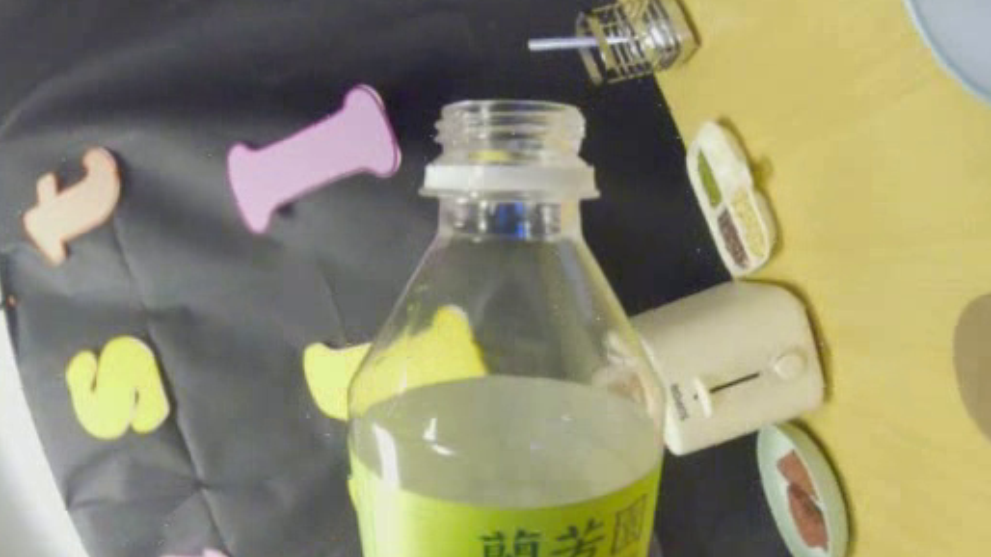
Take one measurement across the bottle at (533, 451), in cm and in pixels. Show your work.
Actual span ~ 5.7 cm
Edges: (351, 451), (660, 451)
Span in pixels = 660 - 351 = 309 px
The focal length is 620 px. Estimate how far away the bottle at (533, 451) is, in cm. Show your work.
Depth = focal length * actual span / span in pixels = 620 * 5.7 / 309 = 11.4 cm
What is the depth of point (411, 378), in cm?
10.9
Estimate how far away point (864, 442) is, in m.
0.560
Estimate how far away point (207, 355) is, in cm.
94.3
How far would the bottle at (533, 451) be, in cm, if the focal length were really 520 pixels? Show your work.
Depth = focal length * actual span / span in pixels = 520 * 5.7 / 309 = 9.6 cm
